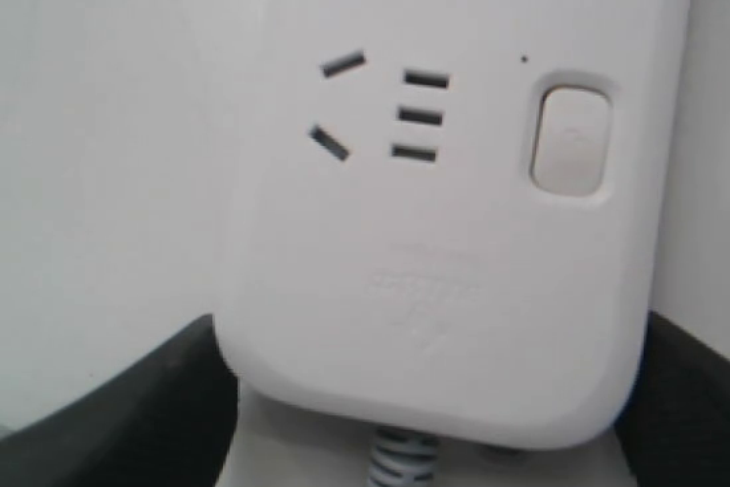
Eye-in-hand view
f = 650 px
To line the hand up with the power strip located at x=438, y=256, how far left or right, and how far up or down? 1 millimeter right and 29 millimeters up should do it.
